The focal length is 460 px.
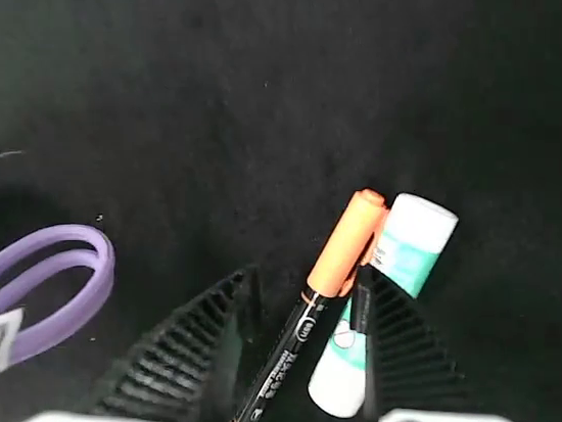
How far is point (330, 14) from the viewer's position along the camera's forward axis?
6.47 inches

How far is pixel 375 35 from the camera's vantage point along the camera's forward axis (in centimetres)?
15.9

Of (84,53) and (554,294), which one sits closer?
(554,294)

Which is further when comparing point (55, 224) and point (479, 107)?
point (55, 224)

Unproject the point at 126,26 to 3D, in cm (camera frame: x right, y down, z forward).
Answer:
(-6.5, -7.8, 19.9)

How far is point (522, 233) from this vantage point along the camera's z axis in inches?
5.85

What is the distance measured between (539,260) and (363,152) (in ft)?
0.222

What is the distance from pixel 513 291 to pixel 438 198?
3.9cm

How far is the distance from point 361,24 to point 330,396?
5.22 inches

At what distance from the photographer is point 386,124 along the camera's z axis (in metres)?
0.163

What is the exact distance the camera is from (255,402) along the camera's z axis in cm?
18.6

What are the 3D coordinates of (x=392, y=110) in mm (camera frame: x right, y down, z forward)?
(39, -35, 161)

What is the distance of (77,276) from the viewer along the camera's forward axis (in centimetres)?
23.4

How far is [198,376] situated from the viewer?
3.68 inches

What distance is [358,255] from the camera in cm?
16.6

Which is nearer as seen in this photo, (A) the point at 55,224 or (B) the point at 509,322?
(B) the point at 509,322

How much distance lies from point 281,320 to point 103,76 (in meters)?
0.132

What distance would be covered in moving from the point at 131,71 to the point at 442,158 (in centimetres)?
13.4

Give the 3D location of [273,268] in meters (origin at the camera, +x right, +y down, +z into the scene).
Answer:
(-0.003, 0.023, 0.189)

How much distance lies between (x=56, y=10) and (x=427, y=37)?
0.537ft

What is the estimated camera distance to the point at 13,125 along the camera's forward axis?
0.235 m
